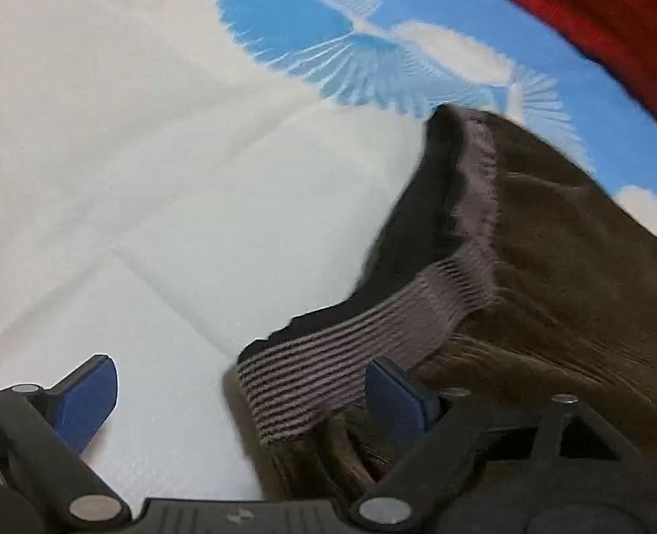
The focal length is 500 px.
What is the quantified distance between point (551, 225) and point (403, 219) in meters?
0.14

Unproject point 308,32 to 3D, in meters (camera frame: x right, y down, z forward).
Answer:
(-0.013, -0.216, 0.424)

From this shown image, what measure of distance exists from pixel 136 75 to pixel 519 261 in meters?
0.30

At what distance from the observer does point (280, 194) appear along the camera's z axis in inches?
12.03

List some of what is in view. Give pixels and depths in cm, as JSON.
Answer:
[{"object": "white-and-blue bedsheet", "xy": [99, 173], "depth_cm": 26.4}]

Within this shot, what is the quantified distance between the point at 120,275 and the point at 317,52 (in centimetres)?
27.6

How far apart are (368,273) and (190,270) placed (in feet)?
0.35

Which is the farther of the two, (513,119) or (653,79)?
(653,79)

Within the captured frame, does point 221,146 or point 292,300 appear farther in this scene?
point 221,146

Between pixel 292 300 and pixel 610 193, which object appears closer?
pixel 292 300

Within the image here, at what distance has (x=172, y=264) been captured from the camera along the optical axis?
0.829 feet

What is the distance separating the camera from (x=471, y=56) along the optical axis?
524mm

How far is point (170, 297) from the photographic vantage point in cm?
24.3

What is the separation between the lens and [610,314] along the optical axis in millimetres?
350

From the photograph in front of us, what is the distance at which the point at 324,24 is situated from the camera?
1.451 ft

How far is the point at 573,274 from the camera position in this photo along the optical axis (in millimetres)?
353

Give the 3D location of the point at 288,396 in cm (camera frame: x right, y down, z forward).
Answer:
(-1.4, 5.0, 18.6)

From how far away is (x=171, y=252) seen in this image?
0.26m
